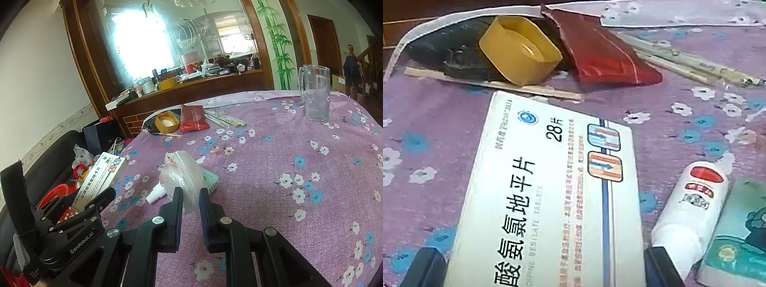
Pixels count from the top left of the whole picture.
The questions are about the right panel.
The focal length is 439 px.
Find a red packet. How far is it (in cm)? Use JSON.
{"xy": [603, 53], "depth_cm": 40.7}
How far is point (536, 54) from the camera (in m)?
0.406
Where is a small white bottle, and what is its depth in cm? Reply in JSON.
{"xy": [689, 213], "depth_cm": 20.8}
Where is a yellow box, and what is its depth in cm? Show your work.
Location: (522, 50)
Endpoints: (491, 23), (546, 79)
Size in pixels = √((546 − 491)² + (79 − 23)²) = 78 px
Physical size ≈ 7.3 cm
Depth = focal length × physical size ÷ size in pixels = 439 × 7.3 ÷ 78 = 41.1 cm
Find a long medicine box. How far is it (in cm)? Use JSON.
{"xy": [546, 238], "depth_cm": 11.2}
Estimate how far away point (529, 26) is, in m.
0.427
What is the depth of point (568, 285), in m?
0.103
